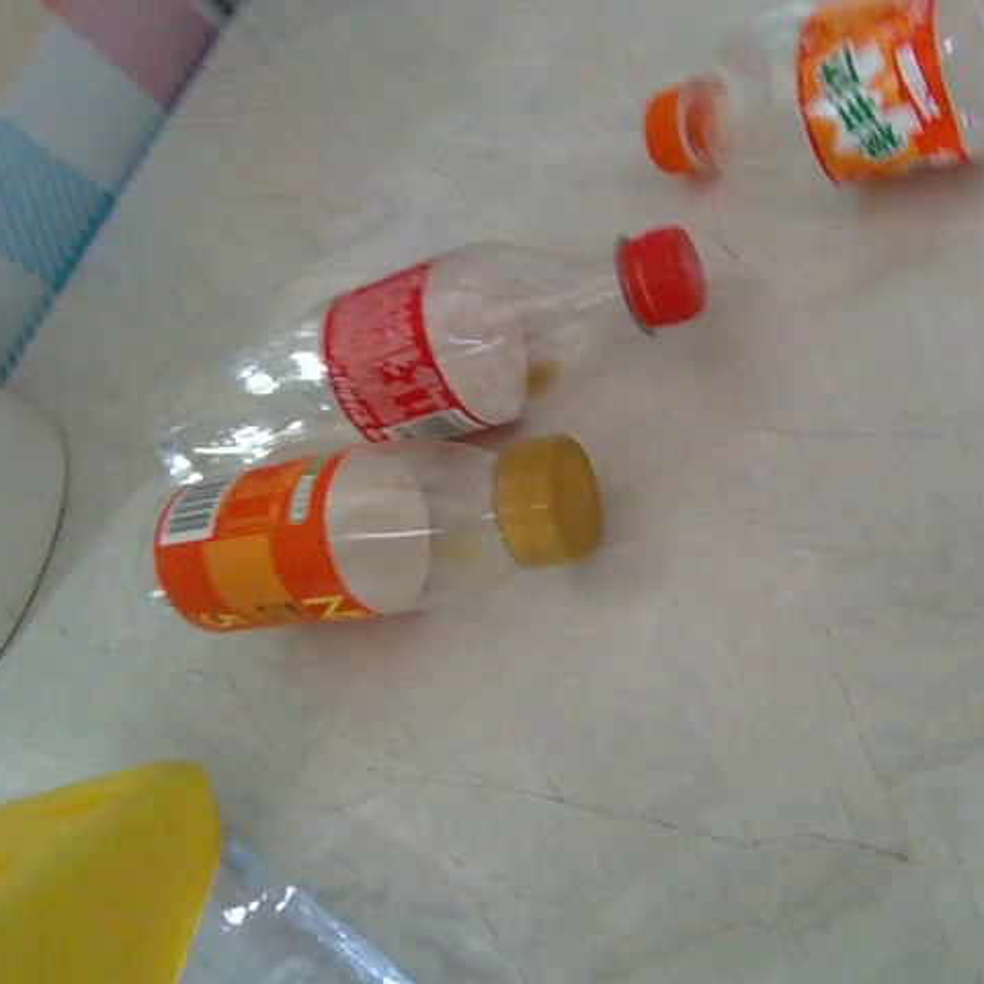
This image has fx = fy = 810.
Scrolling through this picture from its lower end, which of the orange-labelled bottle located at (347, 544) or the red-labelled bottle located at (439, 339) do you come across first? Format: JSON
=> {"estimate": "the orange-labelled bottle"}
If the image is revealed gradually from the bottom up, which of the red-labelled bottle located at (439, 339) or the orange-labelled bottle located at (347, 544) appears last? Format: JSON
=> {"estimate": "the red-labelled bottle"}
